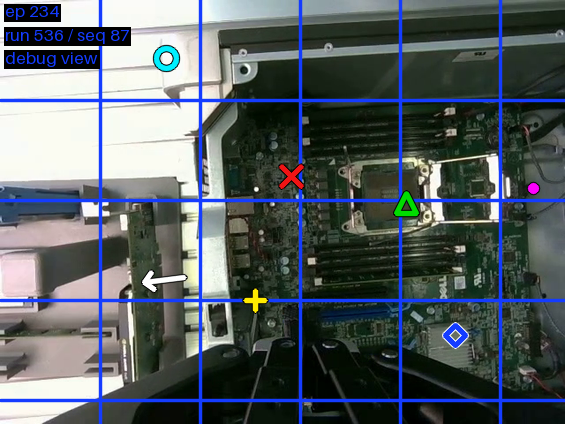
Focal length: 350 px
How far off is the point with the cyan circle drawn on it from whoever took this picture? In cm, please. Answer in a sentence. The camera is separated from the point with the cyan circle drawn on it by 20.2 cm.
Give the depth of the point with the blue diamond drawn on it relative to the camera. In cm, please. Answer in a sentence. Looking through the camera, the point with the blue diamond drawn on it is about 35.4 cm away.
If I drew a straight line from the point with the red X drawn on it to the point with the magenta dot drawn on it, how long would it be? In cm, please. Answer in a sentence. The point with the magenta dot drawn on it lies at a distance from the point with the red X drawn on it of about 25.2 cm.
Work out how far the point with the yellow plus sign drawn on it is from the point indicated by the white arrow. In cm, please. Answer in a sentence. The point with the yellow plus sign drawn on it and the point indicated by the white arrow are 10.4 cm apart.
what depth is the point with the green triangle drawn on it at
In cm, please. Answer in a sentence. The point with the green triangle drawn on it is at a depth of 35.1 cm.
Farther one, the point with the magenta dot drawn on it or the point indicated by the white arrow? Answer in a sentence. Ranking the point with the magenta dot drawn on it and the point indicated by the white arrow by depth, the farther comes out as the point with the magenta dot drawn on it.
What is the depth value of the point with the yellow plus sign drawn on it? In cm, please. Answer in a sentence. The distance between the lens and the point with the yellow plus sign drawn on it is 34.0 cm.
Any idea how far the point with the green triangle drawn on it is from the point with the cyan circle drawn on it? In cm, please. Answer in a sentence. The distance from the point with the green triangle drawn on it to the point with the cyan circle drawn on it is 25.7 cm.
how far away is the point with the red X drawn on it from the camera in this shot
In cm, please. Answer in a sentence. In this image, the depth of the point with the red X drawn on it is roughly 34.9 cm.
